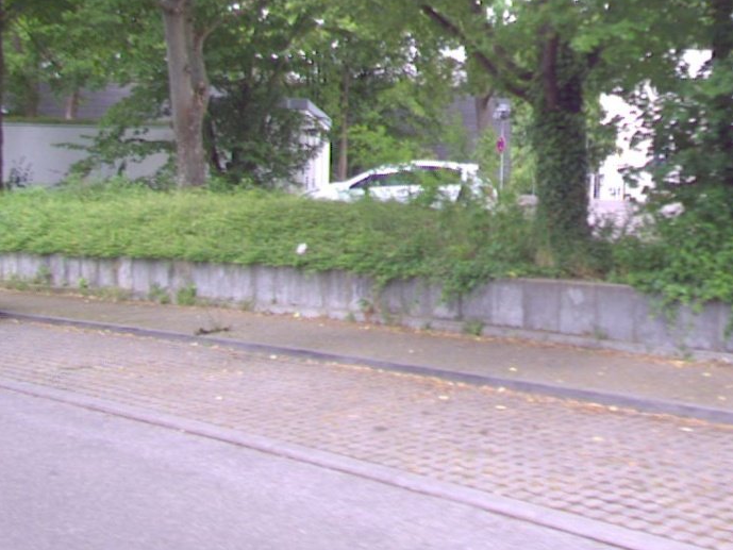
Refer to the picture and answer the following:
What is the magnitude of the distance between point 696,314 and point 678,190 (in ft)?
3.28

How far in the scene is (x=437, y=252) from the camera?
34.4ft

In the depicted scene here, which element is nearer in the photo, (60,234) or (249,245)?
(249,245)

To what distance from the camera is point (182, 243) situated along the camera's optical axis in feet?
45.7

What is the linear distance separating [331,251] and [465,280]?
2405mm

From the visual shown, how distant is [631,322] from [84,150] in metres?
22.4

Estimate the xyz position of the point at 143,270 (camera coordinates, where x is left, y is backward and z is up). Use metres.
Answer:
(2.68, -14.01, 0.08)

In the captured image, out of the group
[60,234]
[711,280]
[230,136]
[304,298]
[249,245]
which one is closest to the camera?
[711,280]

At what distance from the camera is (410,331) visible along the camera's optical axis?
34.1ft

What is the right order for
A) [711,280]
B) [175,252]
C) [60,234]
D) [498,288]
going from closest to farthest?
[711,280]
[498,288]
[175,252]
[60,234]

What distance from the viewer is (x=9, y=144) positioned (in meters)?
28.8

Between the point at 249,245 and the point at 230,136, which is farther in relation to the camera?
the point at 230,136

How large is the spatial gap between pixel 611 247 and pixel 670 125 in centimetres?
241

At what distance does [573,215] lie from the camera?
1044cm

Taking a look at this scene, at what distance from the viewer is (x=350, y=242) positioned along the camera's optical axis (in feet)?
38.9

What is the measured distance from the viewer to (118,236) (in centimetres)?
1468

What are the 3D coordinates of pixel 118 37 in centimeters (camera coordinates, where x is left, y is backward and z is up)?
(545, -2510, 524)

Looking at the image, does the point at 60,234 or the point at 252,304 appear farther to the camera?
the point at 60,234

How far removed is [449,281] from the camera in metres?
10.0

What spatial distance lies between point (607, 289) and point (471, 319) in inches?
62.7

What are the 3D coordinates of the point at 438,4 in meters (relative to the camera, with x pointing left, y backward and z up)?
(-0.76, -11.16, 2.78)

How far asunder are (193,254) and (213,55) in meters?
9.81

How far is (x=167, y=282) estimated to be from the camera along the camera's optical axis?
1360 centimetres
